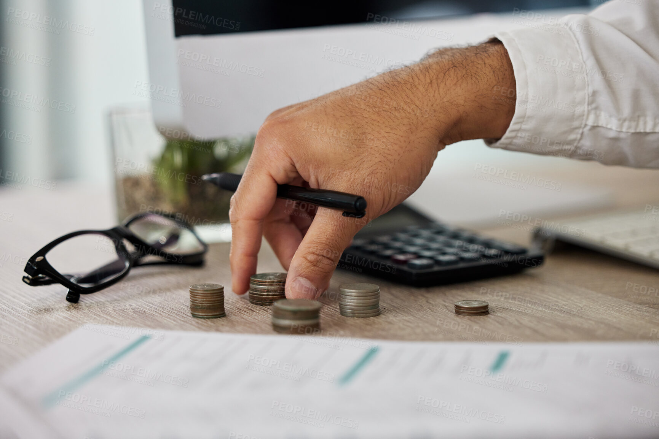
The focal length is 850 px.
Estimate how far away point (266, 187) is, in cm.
47.9
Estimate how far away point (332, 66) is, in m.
0.585
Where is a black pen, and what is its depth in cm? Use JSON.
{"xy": [299, 195], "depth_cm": 46.6}
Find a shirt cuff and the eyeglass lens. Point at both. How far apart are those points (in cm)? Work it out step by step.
Shirt cuff: at (544, 91), depth ~ 47.2 cm
Eyeglass lens: at (88, 259), depth ~ 59.8 cm
Gap across the image ~ 30.7 cm
Depth gap = 59.8 - 47.2 = 12.6 cm
Straight-line distance = sqrt(gap across the image**2 + depth gap**2) = sqrt(30.7**2 + 12.6**2) = 33.2 cm
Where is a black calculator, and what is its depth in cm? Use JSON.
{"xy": [430, 251], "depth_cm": 53.2}
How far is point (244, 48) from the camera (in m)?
0.558
